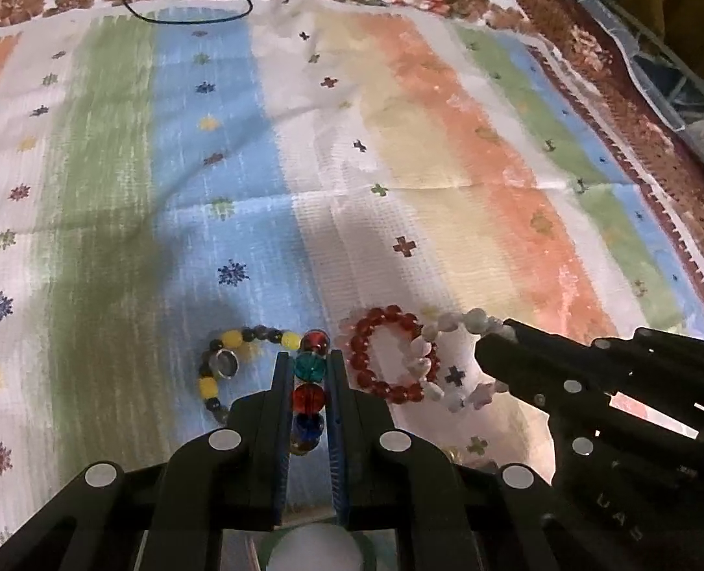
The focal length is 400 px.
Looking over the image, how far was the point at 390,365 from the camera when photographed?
0.284m

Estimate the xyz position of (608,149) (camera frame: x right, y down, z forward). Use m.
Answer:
(0.478, -0.239, 0.592)

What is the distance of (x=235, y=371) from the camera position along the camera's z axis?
0.252 meters

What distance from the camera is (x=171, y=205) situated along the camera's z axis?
0.294 meters

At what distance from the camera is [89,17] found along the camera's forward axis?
388 millimetres

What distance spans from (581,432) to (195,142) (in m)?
0.360

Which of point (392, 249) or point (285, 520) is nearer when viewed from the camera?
point (285, 520)

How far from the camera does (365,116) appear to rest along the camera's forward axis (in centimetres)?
40.3

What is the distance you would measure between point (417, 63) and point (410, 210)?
0.978ft

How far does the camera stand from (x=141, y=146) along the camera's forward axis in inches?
12.34

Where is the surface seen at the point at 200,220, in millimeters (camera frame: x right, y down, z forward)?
(-119, -51, 295)

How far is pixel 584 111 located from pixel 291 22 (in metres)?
0.583

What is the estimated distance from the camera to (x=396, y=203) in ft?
1.165

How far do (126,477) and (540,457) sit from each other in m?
0.306

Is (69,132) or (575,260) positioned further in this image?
(575,260)

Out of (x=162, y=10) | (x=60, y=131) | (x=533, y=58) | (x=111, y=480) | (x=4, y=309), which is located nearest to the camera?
(x=111, y=480)

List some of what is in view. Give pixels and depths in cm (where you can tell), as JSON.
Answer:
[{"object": "multicoloured glass bead bracelet", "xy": [308, 398]}, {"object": "striped cloth", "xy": [366, 151], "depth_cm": 37.6}]

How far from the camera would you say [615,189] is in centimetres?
52.1
